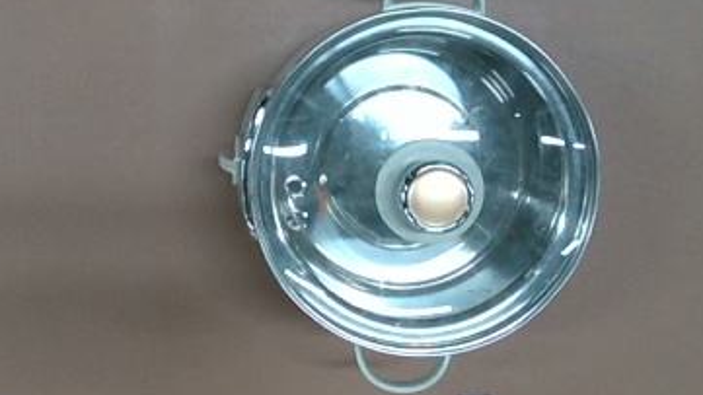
Question: Determine whether the pot is wider than 510mm. (Y/N)
Answer: N

